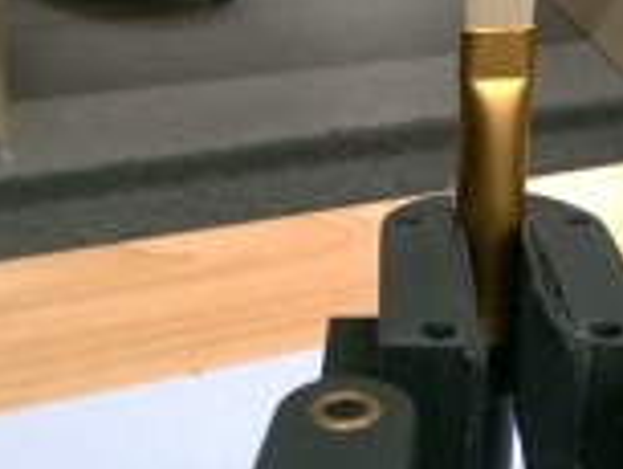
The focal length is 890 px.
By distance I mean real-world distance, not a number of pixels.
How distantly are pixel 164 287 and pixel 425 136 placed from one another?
3.730 feet

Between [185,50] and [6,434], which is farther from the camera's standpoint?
[185,50]

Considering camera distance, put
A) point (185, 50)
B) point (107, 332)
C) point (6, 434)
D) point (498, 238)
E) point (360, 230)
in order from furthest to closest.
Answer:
point (185, 50) > point (360, 230) > point (107, 332) > point (6, 434) > point (498, 238)

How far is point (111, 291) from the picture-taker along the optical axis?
1.224 feet

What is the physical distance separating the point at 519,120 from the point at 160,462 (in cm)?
22.2

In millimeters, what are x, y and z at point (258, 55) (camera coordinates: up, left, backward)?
(330, 94, -1639)

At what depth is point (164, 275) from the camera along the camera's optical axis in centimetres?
38.1

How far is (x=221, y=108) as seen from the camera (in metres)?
1.507

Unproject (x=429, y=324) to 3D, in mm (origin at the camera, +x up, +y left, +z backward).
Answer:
(-8, -11, -82)

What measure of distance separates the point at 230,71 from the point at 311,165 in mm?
302

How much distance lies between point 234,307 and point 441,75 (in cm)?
131.0

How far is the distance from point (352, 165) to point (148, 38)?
1.687ft

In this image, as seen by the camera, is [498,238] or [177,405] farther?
[177,405]

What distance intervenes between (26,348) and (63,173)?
105.9 centimetres

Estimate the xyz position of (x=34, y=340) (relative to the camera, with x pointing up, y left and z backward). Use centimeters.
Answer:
(-4.1, 10.6, -35.3)

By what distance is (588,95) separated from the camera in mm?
1614

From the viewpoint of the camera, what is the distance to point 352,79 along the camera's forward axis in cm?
158.8

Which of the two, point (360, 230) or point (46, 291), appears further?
point (360, 230)

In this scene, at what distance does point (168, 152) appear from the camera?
4.621ft

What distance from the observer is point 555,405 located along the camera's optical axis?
82mm

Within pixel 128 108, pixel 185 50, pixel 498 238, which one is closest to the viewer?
pixel 498 238

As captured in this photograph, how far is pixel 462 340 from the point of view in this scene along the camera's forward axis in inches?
3.09

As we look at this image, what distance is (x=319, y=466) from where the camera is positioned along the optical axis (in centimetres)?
6.4
